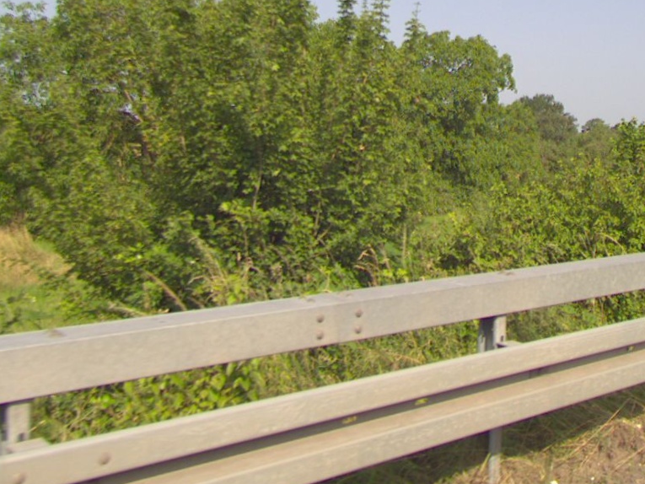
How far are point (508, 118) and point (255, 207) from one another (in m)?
72.5

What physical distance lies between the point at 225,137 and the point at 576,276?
15.3ft

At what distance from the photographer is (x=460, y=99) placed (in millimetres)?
60797

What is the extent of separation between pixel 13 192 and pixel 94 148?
30.9 meters

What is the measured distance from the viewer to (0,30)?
33.7 m

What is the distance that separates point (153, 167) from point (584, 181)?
5178 millimetres

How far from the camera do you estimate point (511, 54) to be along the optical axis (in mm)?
64223

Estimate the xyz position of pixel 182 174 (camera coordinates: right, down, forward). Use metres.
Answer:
(-1.23, -0.59, 7.64)

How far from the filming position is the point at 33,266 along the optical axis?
6886mm

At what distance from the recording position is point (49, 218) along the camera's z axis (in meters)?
7.36

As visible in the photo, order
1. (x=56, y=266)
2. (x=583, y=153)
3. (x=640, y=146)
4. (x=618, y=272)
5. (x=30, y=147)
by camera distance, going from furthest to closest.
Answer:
(x=640, y=146) > (x=583, y=153) > (x=618, y=272) > (x=30, y=147) > (x=56, y=266)

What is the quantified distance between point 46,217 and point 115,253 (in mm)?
766

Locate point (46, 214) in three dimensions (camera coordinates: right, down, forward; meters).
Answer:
(-2.26, -0.23, 7.23)

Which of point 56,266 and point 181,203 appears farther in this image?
point 181,203

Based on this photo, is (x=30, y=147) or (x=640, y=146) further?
(x=640, y=146)

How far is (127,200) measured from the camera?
771cm

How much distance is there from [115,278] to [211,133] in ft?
4.55

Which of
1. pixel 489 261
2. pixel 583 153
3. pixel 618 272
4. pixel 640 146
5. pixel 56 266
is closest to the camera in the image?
pixel 56 266

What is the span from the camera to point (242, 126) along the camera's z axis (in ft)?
22.4

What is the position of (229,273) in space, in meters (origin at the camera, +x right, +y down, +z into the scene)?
(-0.70, 0.23, 6.70)

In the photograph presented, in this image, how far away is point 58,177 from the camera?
767 cm

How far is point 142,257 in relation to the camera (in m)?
6.48
